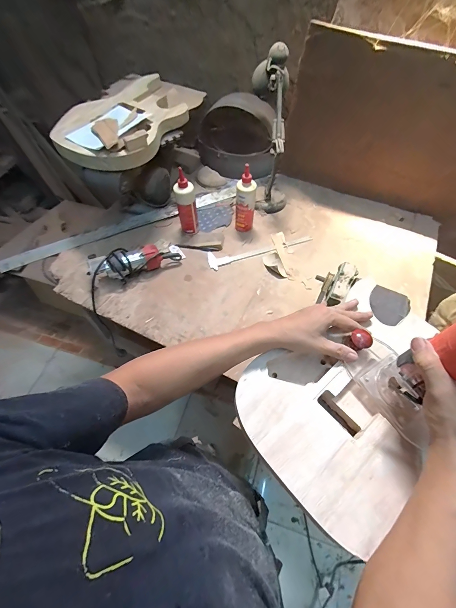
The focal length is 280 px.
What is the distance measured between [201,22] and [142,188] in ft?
2.045

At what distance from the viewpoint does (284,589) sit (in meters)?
1.054

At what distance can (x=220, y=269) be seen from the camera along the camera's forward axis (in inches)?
37.32

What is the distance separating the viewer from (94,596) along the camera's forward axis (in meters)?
0.167

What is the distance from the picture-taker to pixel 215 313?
0.876 meters

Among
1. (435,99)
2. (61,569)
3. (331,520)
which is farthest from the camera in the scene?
(435,99)

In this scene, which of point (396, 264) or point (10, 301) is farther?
point (10, 301)

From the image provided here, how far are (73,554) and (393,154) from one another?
52.85 inches

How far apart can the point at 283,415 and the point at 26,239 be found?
1.596m

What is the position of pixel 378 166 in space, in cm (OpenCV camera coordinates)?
(59.4, -54.1, 110.0)

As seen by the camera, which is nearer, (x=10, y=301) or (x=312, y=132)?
(x=312, y=132)

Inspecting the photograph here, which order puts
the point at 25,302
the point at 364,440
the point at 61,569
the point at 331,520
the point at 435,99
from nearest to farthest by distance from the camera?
the point at 61,569 → the point at 331,520 → the point at 364,440 → the point at 435,99 → the point at 25,302

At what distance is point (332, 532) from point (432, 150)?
3.986ft

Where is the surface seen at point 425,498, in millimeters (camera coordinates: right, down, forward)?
(206, 203, 290)

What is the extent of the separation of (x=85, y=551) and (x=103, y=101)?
1081mm

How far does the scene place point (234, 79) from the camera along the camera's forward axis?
3.681ft

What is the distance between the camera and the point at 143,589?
0.647 feet

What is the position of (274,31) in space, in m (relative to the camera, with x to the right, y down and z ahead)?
(0.164, -0.956, 0.978)

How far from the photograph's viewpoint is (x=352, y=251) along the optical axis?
100.5 cm

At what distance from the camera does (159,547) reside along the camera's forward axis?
0.232 metres

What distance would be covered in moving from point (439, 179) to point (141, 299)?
1171 millimetres

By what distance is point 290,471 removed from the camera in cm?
37.2

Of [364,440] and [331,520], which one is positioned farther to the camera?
[364,440]
